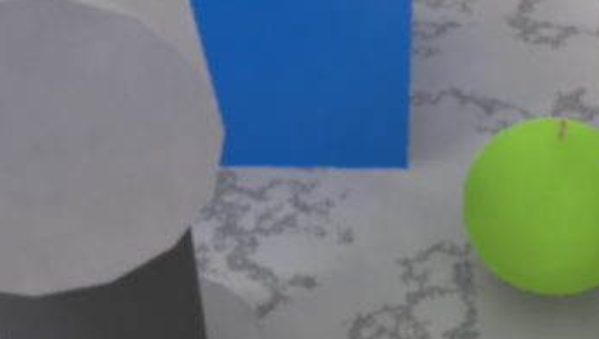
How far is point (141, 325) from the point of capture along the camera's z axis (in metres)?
0.31

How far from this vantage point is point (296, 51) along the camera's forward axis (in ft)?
1.54

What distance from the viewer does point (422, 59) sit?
60.1 cm

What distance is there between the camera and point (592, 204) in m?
0.38

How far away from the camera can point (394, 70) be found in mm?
472

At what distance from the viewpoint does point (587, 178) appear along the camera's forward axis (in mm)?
385

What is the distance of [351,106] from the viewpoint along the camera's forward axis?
0.49 m
